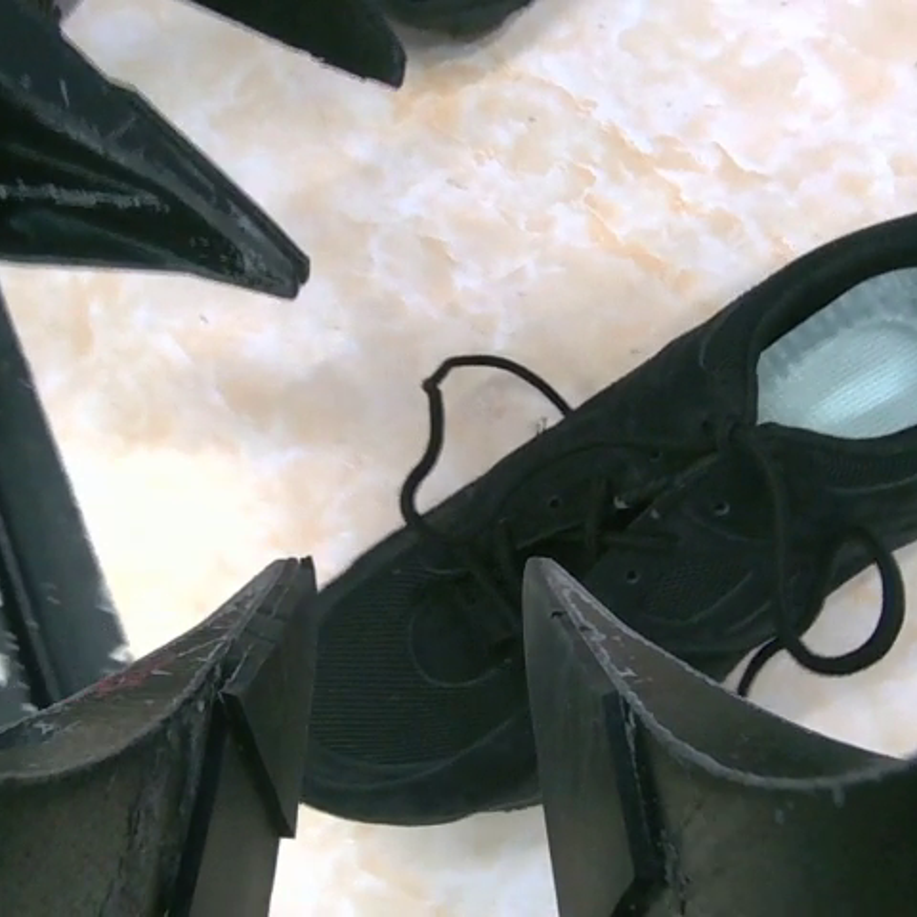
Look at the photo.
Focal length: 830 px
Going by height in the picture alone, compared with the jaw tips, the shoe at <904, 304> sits higher.
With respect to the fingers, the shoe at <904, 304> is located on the right.
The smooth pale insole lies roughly 186 mm from the fingertips.
